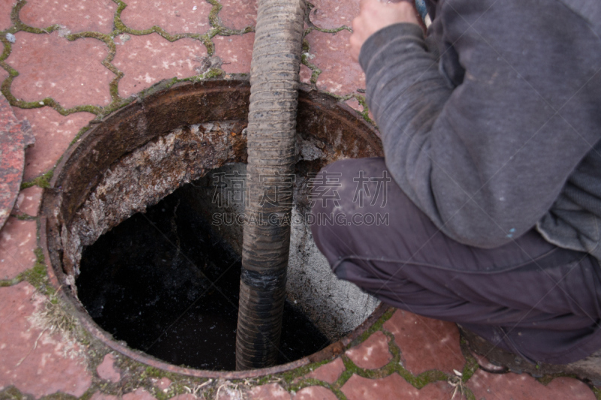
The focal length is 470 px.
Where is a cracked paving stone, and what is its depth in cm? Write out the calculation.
Pixel: (526, 387)
Endpoints: (467, 384), (593, 393)
Apparent span = sqrt((593 - 467)^2 + (393 - 384)^2) = 126 px
Actual span ≈ 19.8 cm
Depth = focal length * actual span / apparent span = 470 * 19.8 / 126 = 73.9 cm
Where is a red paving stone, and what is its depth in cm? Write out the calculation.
Pixel: (60, 70)
Endpoints: (7, 58), (110, 80)
Apparent span = sqrt((110 - 7)^2 + (80 - 58)^2) = 105 px
Actual span ≈ 20.9 cm
Depth = focal length * actual span / apparent span = 470 * 20.9 / 105 = 93.6 cm
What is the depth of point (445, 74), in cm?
58.2
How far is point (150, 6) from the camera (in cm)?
105.3
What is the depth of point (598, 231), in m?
0.553
